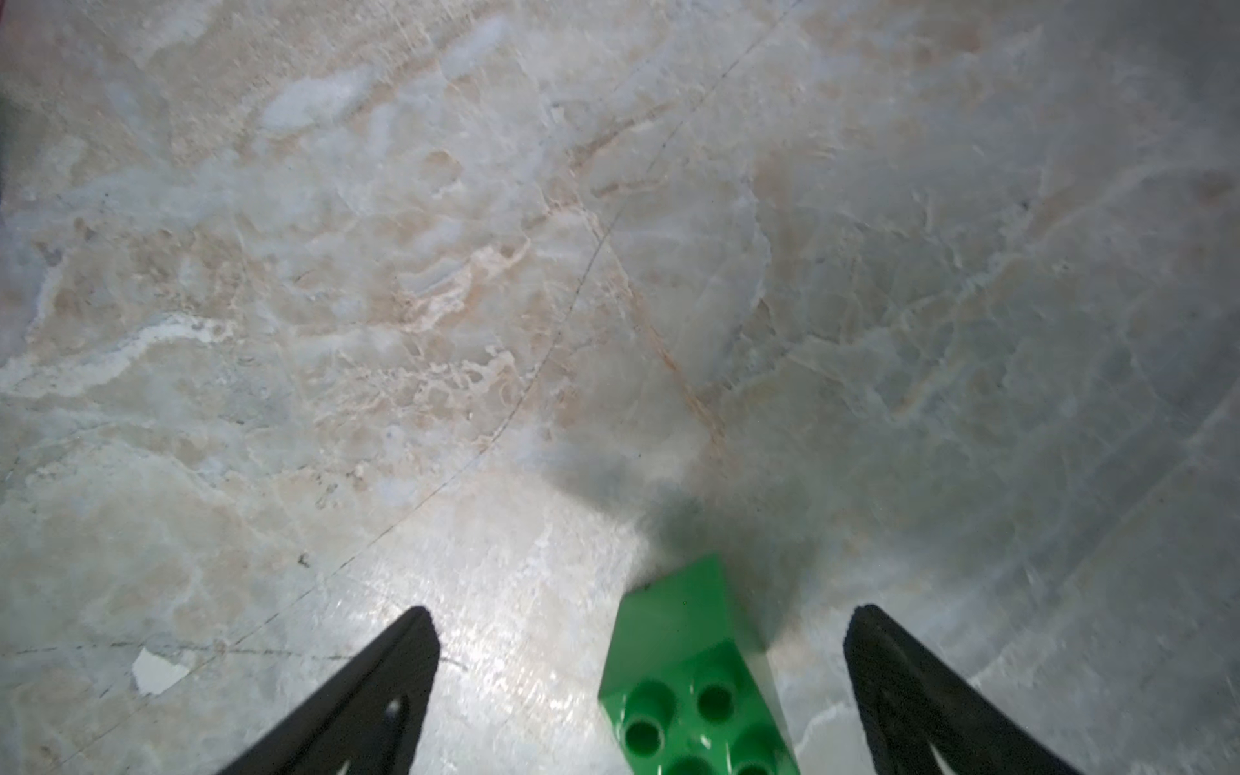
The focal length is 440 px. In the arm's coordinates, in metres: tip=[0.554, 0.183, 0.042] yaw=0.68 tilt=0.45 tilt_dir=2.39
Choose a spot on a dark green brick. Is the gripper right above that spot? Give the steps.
Dark green brick: pixel (685, 644)
Spot straight below the gripper: (642, 563)
Gap right in the image ≈ 0.011 m
Gap up in the image ≈ -0.002 m
Image right, in the arm's axes = (cos(yaw), sin(yaw)) = (cos(0.68), sin(0.68)) = (0.778, 0.629)
Image up, in the arm's axes = (-sin(yaw), cos(yaw)) = (-0.629, 0.778)
Move = gap right × image right + gap up × image up = 0.011 × (0.778, 0.629) + (-0.002) × (-0.629, 0.778) = (0.010, 0.005) m
Goal = tip + move = (0.554, 0.183) + (0.010, 0.005) = (0.564, 0.188) m
Length of the move = √(0.010² + 0.005²) = 0.011 m
Lined up (within 0.02 m)? 0.011 < 0.02, so yes
